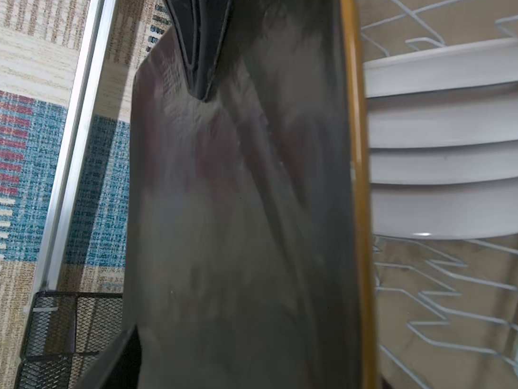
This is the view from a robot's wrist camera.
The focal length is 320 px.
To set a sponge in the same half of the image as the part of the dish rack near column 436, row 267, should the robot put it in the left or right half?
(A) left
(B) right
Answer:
B
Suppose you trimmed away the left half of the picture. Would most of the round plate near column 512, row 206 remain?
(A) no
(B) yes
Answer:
B
